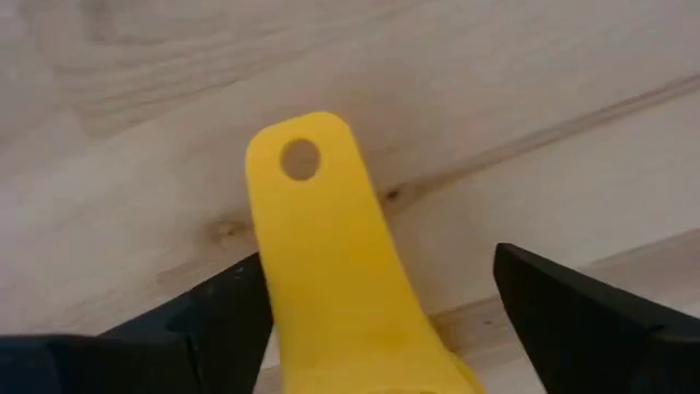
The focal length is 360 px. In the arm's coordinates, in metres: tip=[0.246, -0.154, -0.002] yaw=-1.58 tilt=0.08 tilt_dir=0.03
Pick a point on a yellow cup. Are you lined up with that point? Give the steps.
Yellow cup: pixel (327, 263)
Going straight down, the gripper lands at: (385, 262)
Error right in the image: about -0.016 m
Error up in the image: about 0.009 m
Image right, in the arm's axes = (cos(yaw), sin(yaw)) = (cos(-1.58), sin(-1.58)) = (-0.009, -1.000)
Image up, in the arm's axes = (-sin(yaw), cos(yaw)) = (1.000, -0.009)
Move = error right * image right + error up * image up = -0.016 * (-0.009, -1.000) + 0.009 * (1.000, -0.009) = (0.009, 0.016) m
New position = tip + move = (0.246, -0.154) + (0.009, 0.016) = (0.255, -0.138) m
Distance to move = sqrt(0.009^2 + 0.016^2) = 0.018 m
Lined up (within 0.02 m)? 0.018 < 0.02, so yes
